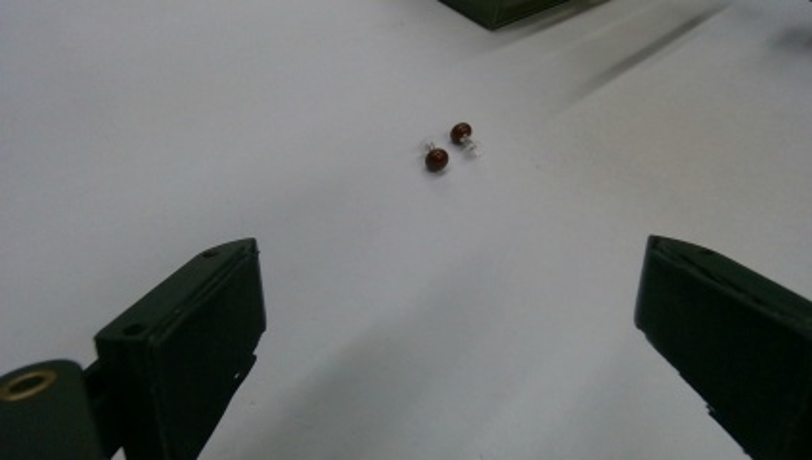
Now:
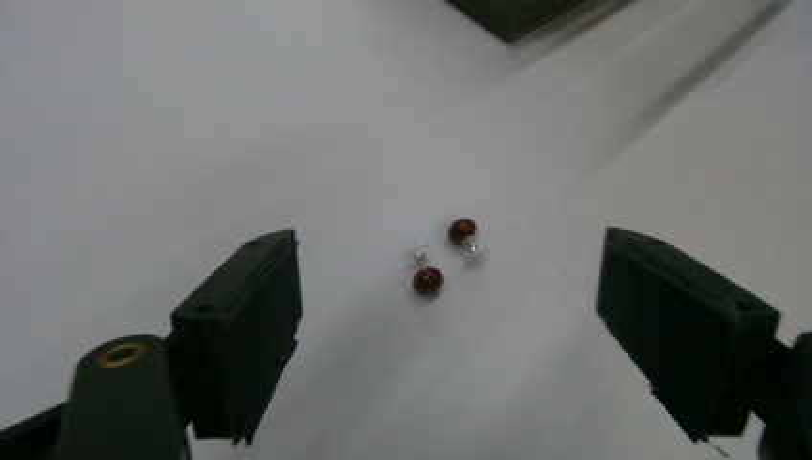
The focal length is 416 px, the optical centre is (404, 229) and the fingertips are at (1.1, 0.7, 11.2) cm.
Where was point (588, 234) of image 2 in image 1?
[556, 146]
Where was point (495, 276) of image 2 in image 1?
[488, 165]
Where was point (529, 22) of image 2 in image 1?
[508, 17]
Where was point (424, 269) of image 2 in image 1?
[433, 150]
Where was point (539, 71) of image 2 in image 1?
[512, 49]
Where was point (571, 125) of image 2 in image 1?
[541, 82]
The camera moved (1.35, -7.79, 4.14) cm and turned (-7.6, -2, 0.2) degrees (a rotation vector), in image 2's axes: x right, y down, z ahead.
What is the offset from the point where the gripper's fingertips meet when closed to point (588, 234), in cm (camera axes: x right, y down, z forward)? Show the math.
Same point in image 1: (556, 146)
Lens distortion: small
Without the rotation = (556, 146) rotated by (7.6, 2, -0.2) degrees = (578, 85)
Shift in y = 85 - 234 = -149 px
Pixels from centre = 85 - 229 = -144 px
Depth = (focal length * move down - pixels from centre * move ahead) / shift = (416 * (-7.79) - (-144) * 4.14) / (-149) = (-3240.64 - (-596.16)) / (-149) = -2644.48 / (-149) = 17.7 cm
Right of the camera = (x - centre x) * depth / focal length = (588 - 404) * 17.7 / 416 = 7.8 cm
Down from the camera = (y - centre y) * depth / focal length = (234 - 229) * 17.7 / 416 = 0.2 cm
From the fingertips = (right, down, depth) - fingertips = (7.8, 0.2, 17.7) - (1.1, 0.7, 11.2) = (6.7, -0.5, 6.5) cm
Between the fingers? no
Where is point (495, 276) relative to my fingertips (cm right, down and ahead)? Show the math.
Same point in image 1: (488, 165)
Lens distortion: small
Without the rotation = (488, 165) rotated by (7.6, 2, -0.2) degrees = (506, 106)
Shift in y = 106 - 276 = -170 px
Pixels from centre = 106 - 229 = -123 px
Depth = (focal length * move down - pixels from centre * move ahead) / shift = (416 * (-7.79) - (-123) * 4.14) / (-170) = (-3240.64 - (-509.22)) / (-170) = -2731.42 / (-170) = 16.1 cm
Right of the camera = (x - centre x) * depth / focal length = (495 - 404) * 16.1 / 416 = 3.5 cm
Down from the camera = (y - centre y) * depth / focal length = (276 - 229) * 16.1 / 416 = 1.8 cm
From the fingertips = (right, down, depth) - fingertips = (3.5, 1.8, 16.1) - (1.1, 0.7, 11.2) = (2.4, 1.1, 4.9) cm
Between the fingers? no
